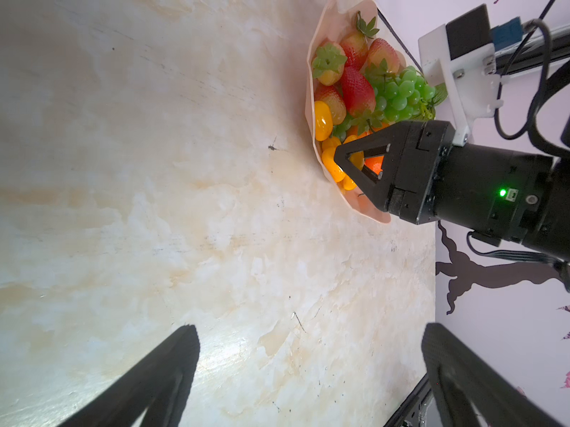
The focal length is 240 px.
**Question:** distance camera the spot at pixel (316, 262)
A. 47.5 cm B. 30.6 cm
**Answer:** B

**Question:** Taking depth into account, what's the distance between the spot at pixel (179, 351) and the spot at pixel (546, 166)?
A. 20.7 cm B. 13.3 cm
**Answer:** A

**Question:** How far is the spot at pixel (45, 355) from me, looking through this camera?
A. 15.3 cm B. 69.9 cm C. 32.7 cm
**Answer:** A

